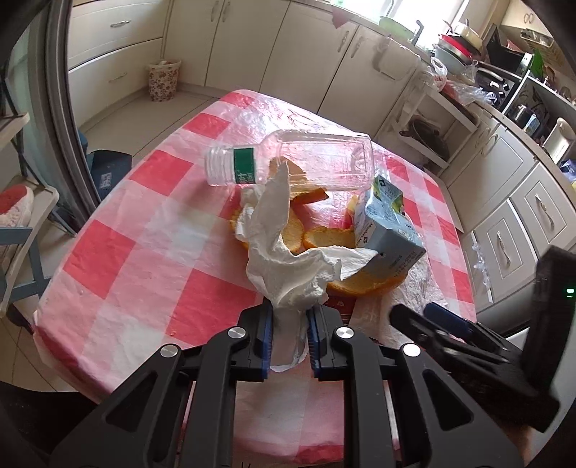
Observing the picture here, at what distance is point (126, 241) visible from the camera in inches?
5.90

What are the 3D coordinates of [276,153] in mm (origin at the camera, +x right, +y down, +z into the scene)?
(-9, -72, 188)

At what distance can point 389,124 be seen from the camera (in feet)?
3.355

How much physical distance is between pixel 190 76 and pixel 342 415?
1.611 meters

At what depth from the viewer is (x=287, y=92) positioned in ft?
3.552

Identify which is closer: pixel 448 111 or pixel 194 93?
pixel 448 111

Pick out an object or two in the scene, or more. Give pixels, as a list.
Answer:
- crumpled tissue [288,252]

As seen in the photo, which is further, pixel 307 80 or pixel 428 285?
pixel 307 80

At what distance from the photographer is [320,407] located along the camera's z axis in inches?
4.98

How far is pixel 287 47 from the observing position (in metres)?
0.869

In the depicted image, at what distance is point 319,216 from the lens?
24.1cm

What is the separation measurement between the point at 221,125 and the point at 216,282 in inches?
9.08

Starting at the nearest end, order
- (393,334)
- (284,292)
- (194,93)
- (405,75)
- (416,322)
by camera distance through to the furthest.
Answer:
(284,292) < (416,322) < (393,334) < (405,75) < (194,93)

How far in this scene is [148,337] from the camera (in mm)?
118

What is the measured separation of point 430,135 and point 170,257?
1259mm

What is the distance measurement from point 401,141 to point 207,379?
3.959 ft

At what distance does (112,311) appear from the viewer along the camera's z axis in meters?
0.116

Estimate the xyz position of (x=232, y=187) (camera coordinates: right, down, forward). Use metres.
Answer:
(-0.056, -0.049, 0.223)
